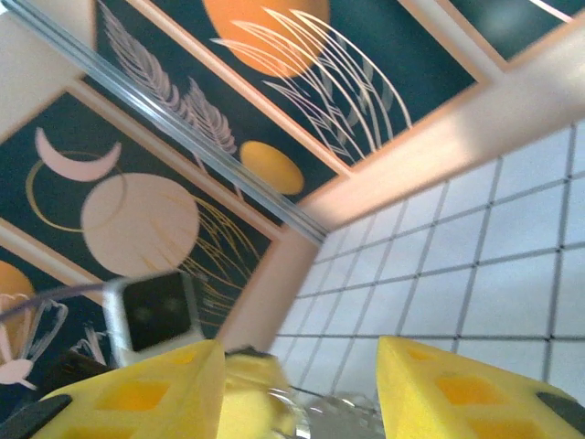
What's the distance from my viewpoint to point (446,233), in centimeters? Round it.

54

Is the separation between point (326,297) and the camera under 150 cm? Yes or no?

Yes

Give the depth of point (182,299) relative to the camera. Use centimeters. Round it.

22

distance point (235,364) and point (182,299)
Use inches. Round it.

2

